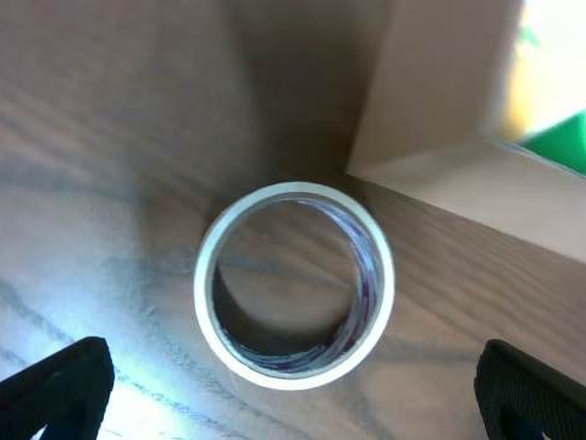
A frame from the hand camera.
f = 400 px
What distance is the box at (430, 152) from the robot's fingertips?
8.4 cm.

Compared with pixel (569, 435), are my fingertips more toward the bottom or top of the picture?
Top.

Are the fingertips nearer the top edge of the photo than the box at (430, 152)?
No.

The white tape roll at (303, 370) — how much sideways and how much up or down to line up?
0.6 cm to the right; 6.7 cm down.

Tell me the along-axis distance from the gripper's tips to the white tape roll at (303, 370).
6.0 cm.

